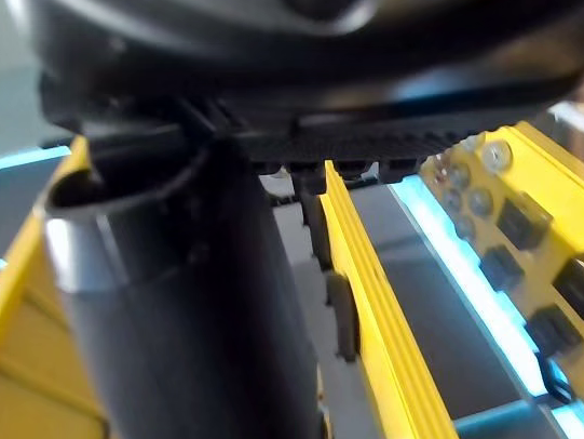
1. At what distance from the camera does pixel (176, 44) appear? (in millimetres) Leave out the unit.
48
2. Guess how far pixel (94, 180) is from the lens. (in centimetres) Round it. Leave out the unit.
6
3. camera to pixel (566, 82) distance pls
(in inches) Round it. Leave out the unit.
2
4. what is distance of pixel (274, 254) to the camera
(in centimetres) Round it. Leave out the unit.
7
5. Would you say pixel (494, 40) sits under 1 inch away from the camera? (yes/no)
No.
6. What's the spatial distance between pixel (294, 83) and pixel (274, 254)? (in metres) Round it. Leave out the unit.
0.03
